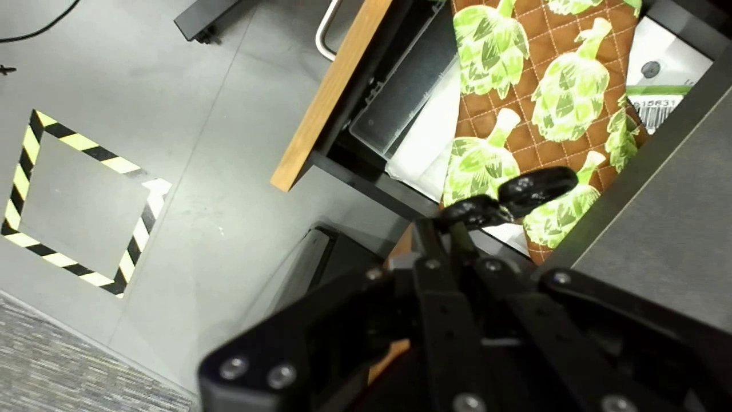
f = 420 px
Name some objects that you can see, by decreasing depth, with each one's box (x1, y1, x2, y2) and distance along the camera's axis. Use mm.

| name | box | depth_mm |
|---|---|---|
| open drawer | [308, 0, 732, 220] | 390 |
| brown quilted oven mitt | [443, 0, 647, 263] | 361 |

